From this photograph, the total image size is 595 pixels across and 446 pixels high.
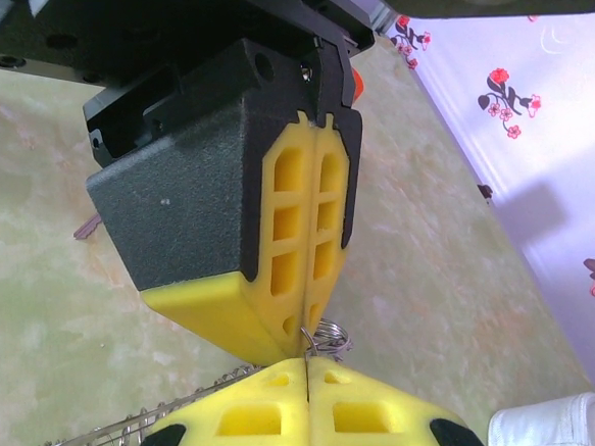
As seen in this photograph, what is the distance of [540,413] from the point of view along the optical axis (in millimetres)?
349

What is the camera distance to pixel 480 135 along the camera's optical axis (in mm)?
650

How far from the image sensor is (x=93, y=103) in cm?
10.6

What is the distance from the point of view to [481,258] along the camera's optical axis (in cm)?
52.9

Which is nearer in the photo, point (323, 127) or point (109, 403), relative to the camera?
point (323, 127)

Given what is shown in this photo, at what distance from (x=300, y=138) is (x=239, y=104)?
0.068 ft

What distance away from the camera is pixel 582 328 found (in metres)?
0.54

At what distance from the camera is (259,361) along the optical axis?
0.11 meters

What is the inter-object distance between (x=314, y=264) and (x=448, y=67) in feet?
2.29

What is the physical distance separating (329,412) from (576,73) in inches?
25.33

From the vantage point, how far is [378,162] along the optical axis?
519 mm

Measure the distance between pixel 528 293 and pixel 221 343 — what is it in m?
0.56

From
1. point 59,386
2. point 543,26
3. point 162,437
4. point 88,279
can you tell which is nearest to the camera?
point 162,437

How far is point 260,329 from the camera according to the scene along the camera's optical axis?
0.09 meters

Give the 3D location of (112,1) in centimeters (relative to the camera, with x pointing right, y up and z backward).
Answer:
(-3.0, 3.6, -6.5)

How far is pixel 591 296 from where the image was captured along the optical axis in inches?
20.82

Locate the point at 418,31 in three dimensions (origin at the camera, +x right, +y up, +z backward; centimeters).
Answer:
(22.8, 36.1, -74.1)

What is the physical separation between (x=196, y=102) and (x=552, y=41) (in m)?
0.65

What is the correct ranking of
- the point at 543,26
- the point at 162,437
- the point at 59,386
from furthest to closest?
the point at 543,26 > the point at 59,386 > the point at 162,437

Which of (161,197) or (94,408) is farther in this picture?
(94,408)

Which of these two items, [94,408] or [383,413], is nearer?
[383,413]

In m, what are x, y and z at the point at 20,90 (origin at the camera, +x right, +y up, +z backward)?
(-0.224, 0.108, -0.320)

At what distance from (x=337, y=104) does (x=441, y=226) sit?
0.45 m
